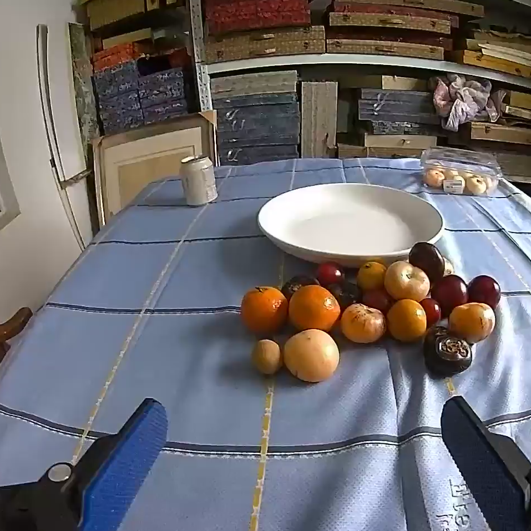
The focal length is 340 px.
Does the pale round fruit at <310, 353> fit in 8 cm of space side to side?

yes

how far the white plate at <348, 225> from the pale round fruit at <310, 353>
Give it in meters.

about 0.28 m

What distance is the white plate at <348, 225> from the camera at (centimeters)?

about 49 cm

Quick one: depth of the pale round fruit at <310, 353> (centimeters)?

about 27 cm

